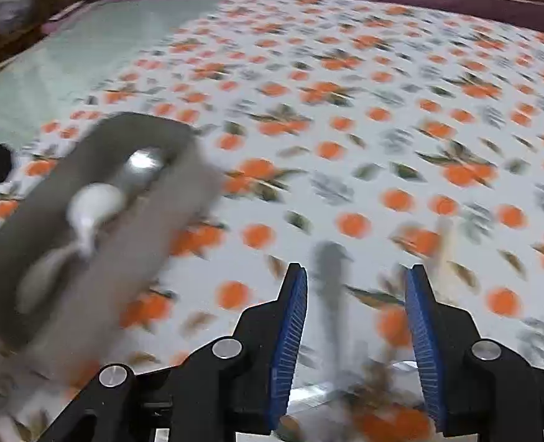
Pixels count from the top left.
Query: For this image, determine the depth of point (146, 15). I need it in centimeters. Roughly is fine. Reply in plain English.
Result: Roughly 71 cm.
Query: Compute the depth of point (300, 210) in camera coordinates. I need it in centimeters. Roughly is fine. Reply in plain English.
Result: 28 cm, roughly.
Query: Need depth of point (199, 106) from the camera. I need it in centimeters. Roughly is fine. Reply in plain English.
Result: About 40 cm.
